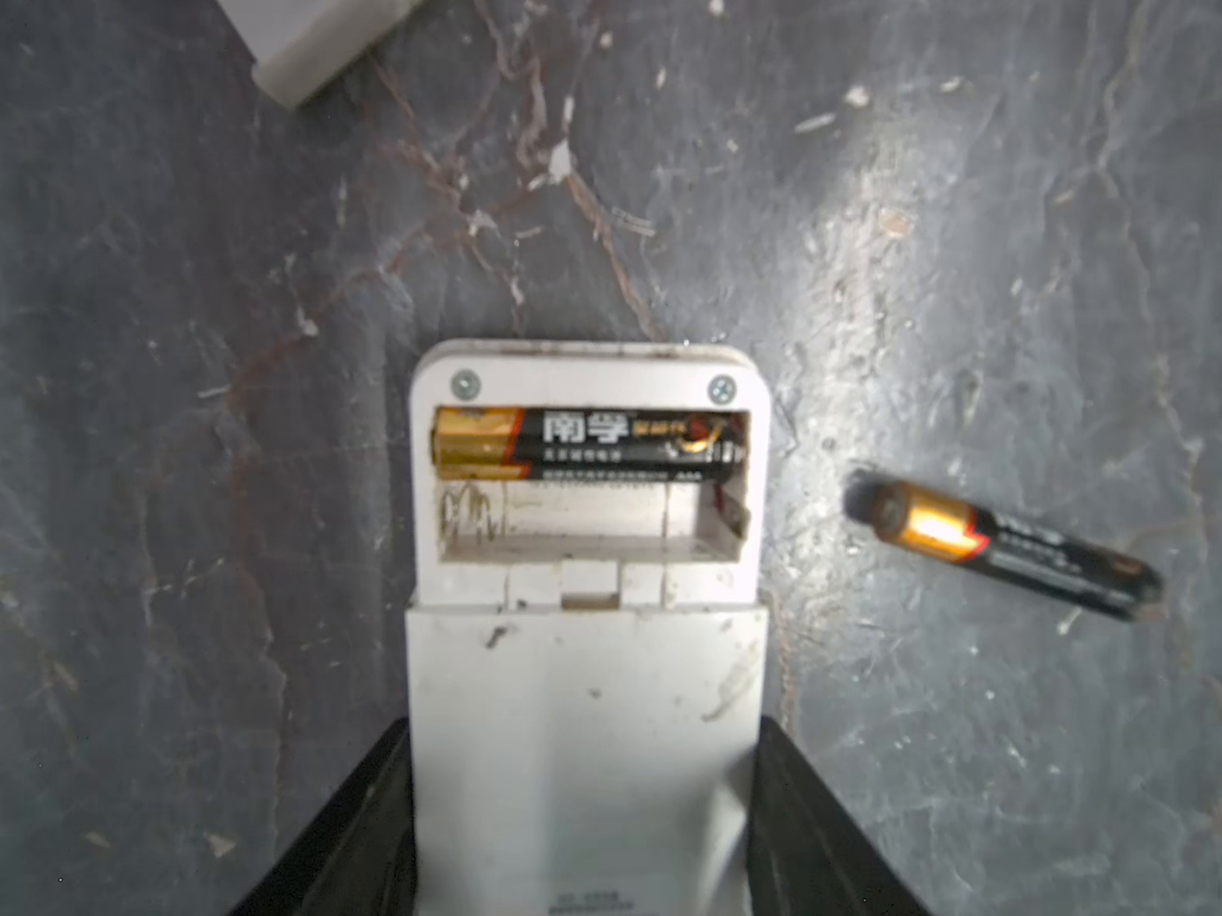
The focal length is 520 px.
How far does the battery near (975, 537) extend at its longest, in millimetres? 49 mm
